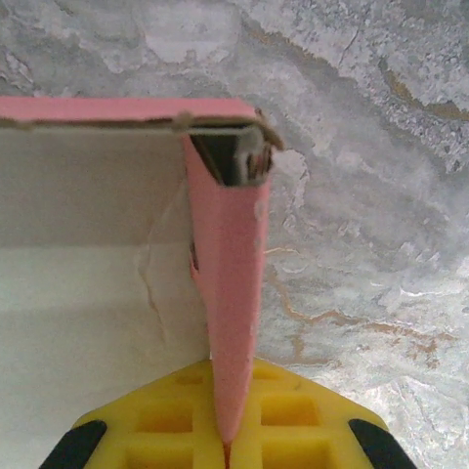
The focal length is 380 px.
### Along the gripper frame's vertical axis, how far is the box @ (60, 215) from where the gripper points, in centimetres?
3.5 centimetres up

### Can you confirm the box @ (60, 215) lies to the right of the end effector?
No

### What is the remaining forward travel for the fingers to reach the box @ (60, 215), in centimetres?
2.0 centimetres

